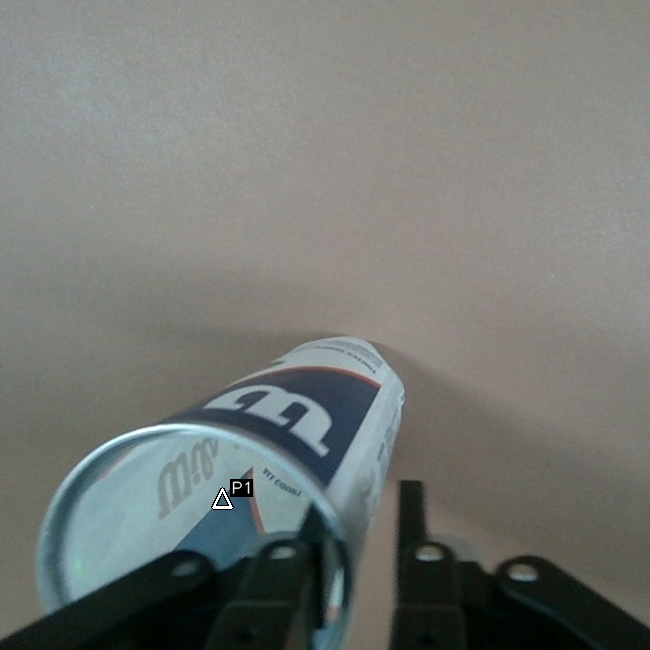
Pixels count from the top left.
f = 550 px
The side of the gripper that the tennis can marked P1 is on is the left.
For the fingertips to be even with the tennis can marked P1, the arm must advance five centimetres.
